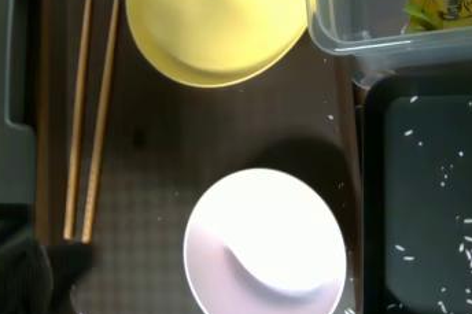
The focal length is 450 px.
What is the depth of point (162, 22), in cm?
40.6
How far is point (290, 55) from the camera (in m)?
0.363
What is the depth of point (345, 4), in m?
0.313
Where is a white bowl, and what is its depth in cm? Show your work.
Pixel: (265, 254)
Edge pixels: (184, 257), (345, 257)
Apparent span = 345 - 184 = 161 px
Actual span ≈ 12.0 cm
Distance = focal length * actual span / apparent span = 450 * 12.0 / 161 = 33.5 cm
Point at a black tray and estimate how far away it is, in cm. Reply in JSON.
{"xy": [415, 207], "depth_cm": 31.6}
